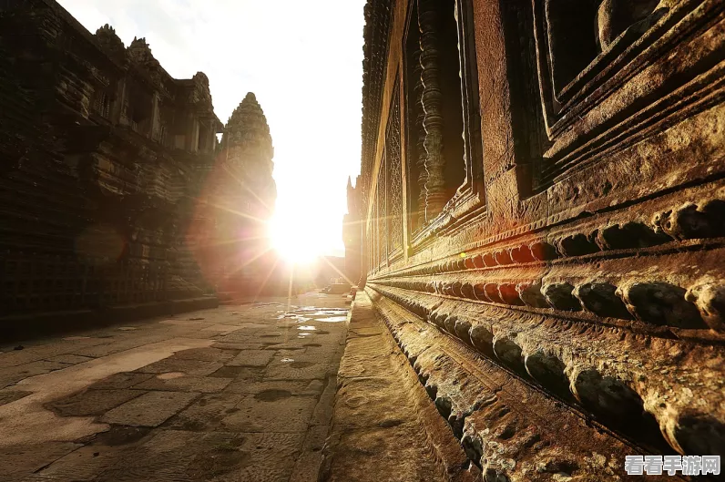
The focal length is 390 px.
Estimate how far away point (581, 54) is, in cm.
177.0
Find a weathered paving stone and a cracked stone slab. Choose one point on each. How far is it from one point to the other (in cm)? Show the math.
Weathered paving stone: pixel (149, 409), depth ≈ 305.9 cm
Cracked stone slab: pixel (93, 402), depth ≈ 323.6 cm
Difference in the image plane ≈ 57.2 cm
Depth difference = 323.6 − 305.9 = 17.7 cm
Total distance = √(difference in the image plane² + depth difference²) = √(57.2² + 17.7²) = 59.9 cm
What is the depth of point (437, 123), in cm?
373.7
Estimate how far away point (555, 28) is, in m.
1.780
